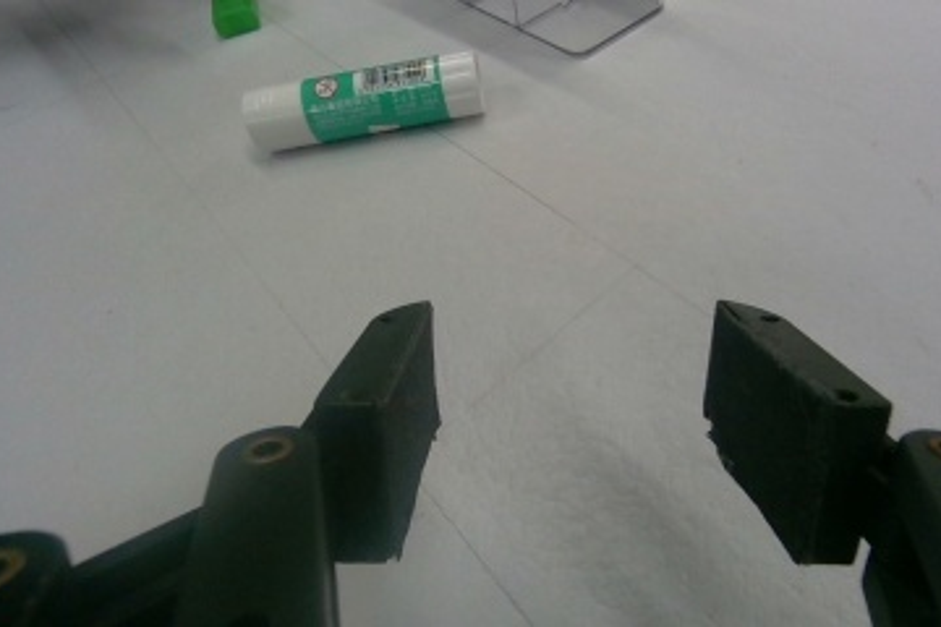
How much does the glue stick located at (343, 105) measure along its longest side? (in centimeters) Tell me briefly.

Judging from the image, the glue stick located at (343, 105) is about 9.4 cm long.

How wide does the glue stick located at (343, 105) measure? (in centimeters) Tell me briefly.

Side to side, the width of the glue stick located at (343, 105) is about 2.3 cm.

